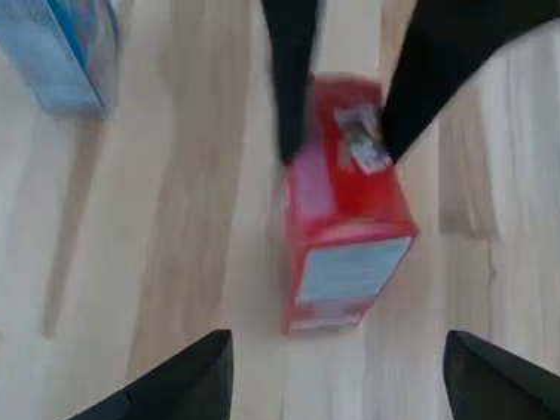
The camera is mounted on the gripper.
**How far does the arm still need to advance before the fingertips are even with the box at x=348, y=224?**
0.063 m

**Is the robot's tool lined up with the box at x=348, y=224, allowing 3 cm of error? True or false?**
True

